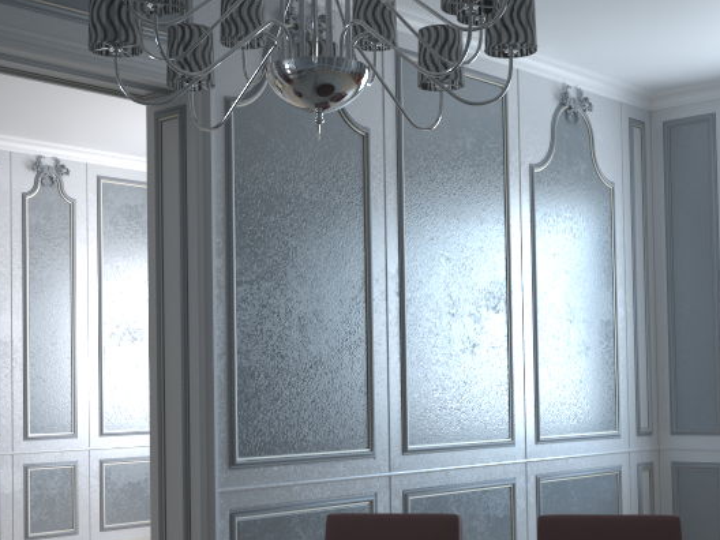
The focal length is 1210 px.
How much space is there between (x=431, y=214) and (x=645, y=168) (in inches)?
78.8

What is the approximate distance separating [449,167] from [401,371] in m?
1.04

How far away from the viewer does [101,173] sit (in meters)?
8.72

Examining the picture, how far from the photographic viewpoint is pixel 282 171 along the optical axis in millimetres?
4970

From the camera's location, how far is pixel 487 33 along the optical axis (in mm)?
2732

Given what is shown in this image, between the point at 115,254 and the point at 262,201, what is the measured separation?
4100 mm

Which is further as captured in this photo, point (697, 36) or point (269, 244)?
point (697, 36)

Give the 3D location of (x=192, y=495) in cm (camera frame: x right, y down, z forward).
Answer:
(-63, 86, 457)

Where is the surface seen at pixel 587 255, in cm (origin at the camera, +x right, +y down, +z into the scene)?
(124, -8, 658)

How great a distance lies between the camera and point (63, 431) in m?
8.30

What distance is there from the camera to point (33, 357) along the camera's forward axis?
8.19 metres

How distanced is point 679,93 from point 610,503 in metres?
2.41

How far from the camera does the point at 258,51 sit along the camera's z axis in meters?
4.93

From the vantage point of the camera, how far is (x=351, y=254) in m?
5.22

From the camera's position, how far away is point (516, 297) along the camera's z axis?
19.9 feet

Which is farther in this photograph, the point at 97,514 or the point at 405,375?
the point at 97,514

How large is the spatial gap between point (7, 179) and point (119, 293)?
1.13 meters

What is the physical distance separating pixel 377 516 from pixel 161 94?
6.10 feet

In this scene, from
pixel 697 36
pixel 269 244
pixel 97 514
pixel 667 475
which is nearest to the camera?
pixel 269 244

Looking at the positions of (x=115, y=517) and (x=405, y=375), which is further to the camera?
(x=115, y=517)

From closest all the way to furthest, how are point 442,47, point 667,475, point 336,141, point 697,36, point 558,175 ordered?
point 442,47 < point 336,141 < point 697,36 < point 558,175 < point 667,475

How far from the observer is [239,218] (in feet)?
15.7

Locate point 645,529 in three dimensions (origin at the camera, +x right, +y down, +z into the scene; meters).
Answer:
(0.89, 0.80, 3.67)
